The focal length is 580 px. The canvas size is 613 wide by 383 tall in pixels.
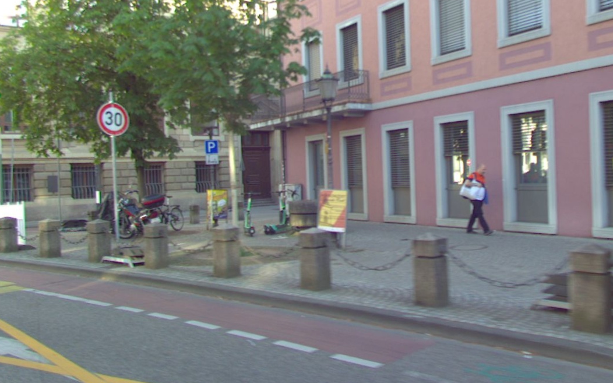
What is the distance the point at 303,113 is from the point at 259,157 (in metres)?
15.0

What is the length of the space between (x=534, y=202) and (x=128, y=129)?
30.9 feet

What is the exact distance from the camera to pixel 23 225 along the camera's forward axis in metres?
13.9

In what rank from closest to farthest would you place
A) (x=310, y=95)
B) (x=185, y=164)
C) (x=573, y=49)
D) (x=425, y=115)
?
(x=573, y=49) < (x=425, y=115) < (x=310, y=95) < (x=185, y=164)

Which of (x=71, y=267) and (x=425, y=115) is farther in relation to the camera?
(x=425, y=115)

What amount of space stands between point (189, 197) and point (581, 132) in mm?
24943

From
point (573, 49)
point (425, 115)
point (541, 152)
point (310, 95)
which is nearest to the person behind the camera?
point (573, 49)

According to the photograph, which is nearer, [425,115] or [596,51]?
[596,51]

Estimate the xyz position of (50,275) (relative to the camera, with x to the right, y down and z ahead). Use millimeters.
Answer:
(-4527, 1446, 10764)

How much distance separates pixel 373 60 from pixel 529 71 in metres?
6.11

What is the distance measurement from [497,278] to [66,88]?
47.2 feet

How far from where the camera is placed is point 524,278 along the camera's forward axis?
8.41m

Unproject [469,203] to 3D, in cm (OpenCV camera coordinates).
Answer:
(386, 27, 1352)

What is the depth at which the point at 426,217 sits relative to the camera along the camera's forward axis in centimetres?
1629

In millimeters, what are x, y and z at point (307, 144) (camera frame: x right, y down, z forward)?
(76, -1696, 21787)

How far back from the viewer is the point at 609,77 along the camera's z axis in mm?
11343

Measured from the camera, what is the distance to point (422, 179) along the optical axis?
16352 millimetres

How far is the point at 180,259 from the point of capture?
11620mm

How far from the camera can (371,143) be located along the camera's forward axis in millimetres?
18435

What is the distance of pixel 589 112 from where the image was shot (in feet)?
38.5

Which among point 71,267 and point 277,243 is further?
point 277,243

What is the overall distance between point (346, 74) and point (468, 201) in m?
8.00

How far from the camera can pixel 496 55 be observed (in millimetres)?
13836
